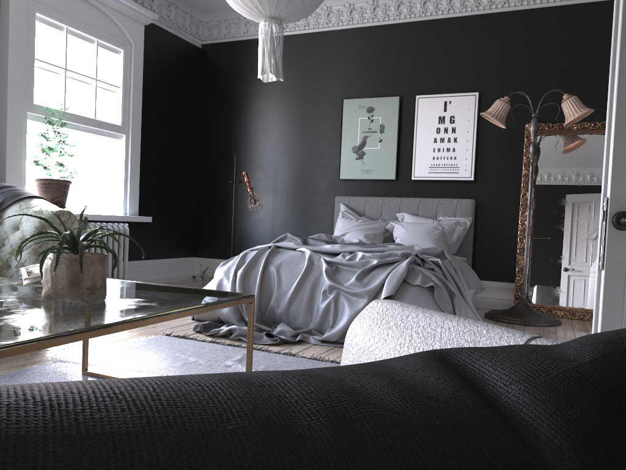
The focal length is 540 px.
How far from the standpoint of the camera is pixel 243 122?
787 centimetres

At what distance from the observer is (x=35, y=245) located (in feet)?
12.6

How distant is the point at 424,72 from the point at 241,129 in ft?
8.92

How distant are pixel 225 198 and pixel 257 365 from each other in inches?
193

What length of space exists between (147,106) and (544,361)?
7396 millimetres

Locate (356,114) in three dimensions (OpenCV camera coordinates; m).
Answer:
(0.57, -1.73, 7.12)

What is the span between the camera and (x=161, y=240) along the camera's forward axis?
755 centimetres

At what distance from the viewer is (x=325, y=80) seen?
7337 millimetres

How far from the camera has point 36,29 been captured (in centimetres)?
548

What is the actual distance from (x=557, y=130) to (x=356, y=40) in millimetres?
2793

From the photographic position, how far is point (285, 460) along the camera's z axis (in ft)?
0.87

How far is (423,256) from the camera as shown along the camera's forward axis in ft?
14.2

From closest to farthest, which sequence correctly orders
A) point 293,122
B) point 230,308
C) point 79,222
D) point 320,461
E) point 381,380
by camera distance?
point 320,461
point 381,380
point 79,222
point 230,308
point 293,122

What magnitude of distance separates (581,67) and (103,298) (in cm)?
591

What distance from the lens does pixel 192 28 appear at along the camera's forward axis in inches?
309

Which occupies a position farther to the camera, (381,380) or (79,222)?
(79,222)

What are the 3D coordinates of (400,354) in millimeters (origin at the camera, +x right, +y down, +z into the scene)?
(124, 154, 770)

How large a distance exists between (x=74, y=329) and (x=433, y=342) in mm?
1288

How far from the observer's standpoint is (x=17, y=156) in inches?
209

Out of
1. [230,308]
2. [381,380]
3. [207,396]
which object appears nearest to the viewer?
[207,396]

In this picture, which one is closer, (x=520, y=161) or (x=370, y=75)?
(x=520, y=161)

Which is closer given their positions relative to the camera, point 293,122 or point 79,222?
point 79,222

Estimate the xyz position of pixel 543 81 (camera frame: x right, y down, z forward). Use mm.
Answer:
(2655, -1891, 6252)
